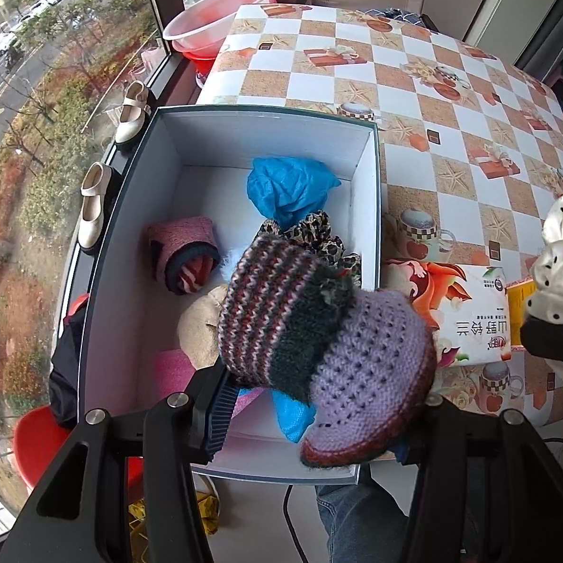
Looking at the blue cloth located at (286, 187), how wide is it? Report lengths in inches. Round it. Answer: 3
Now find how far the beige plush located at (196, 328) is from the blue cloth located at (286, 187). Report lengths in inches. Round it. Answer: 6
